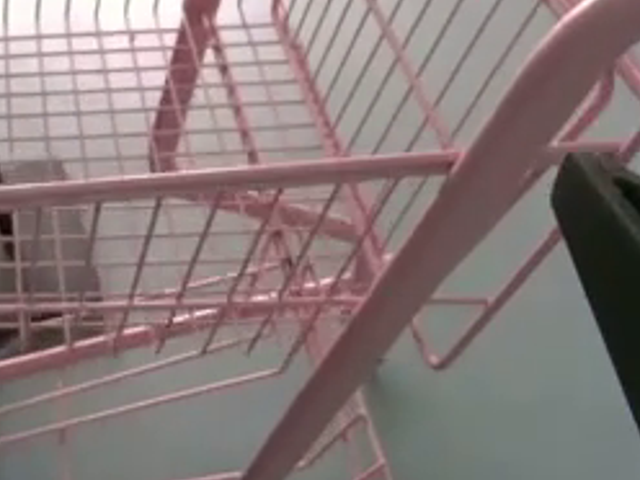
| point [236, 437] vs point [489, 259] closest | point [236, 437] |
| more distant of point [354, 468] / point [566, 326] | point [566, 326] |
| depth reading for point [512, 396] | 1.2 m |
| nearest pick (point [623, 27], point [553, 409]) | point [623, 27] |
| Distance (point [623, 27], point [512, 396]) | 1.0 m |
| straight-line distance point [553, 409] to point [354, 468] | 0.3 m |
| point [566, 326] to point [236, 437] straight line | 0.5 m |
